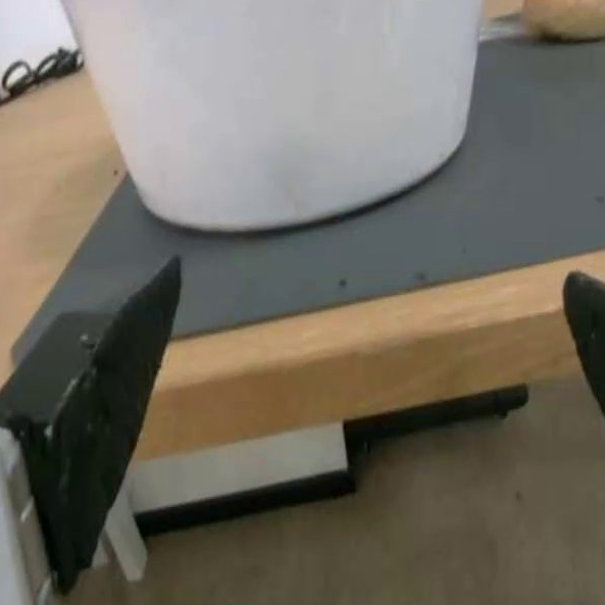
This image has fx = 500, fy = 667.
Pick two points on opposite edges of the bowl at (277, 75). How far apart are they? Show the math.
Actual span ≈ 17.5 cm
Edges: (91, 75), (473, 75)
Apparent span = 473 − 91 = 382 px
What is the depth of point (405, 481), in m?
1.140
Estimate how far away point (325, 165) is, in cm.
20.9
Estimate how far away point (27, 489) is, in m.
0.075
